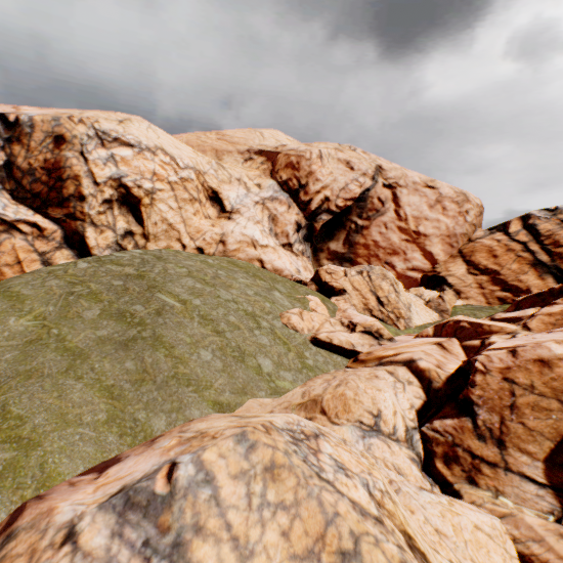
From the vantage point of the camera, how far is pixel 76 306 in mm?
17552

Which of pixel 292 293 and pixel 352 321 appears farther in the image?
pixel 292 293

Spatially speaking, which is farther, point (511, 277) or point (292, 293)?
point (511, 277)

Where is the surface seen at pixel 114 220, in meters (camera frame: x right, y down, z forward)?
(-13.02, -4.77, 24.86)

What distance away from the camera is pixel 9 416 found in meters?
10.8

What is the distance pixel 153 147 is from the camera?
2786 centimetres

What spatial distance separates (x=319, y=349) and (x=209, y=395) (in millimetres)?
8012

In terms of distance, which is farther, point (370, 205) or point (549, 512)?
point (370, 205)

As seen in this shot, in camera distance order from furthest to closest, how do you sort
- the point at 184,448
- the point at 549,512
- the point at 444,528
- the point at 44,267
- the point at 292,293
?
the point at 292,293, the point at 44,267, the point at 549,512, the point at 444,528, the point at 184,448

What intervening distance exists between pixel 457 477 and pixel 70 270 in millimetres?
23105

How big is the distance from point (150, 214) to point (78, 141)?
7329 millimetres

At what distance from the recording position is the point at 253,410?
13.5 meters

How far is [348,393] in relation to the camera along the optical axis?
40.3 ft

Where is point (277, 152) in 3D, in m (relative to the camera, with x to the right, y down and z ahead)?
(-0.51, -16.18, 40.11)

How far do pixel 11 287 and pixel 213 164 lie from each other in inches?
867

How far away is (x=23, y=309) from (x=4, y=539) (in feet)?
55.3

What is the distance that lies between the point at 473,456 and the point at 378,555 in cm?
899

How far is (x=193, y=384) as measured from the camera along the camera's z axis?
14078 mm

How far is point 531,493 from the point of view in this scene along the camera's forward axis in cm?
979

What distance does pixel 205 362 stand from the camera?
50.7ft

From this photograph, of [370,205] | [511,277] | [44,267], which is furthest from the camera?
[370,205]

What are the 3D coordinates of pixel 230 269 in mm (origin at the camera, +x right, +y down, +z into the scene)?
(-4230, -1030, 26897)

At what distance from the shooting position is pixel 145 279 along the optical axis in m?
20.8
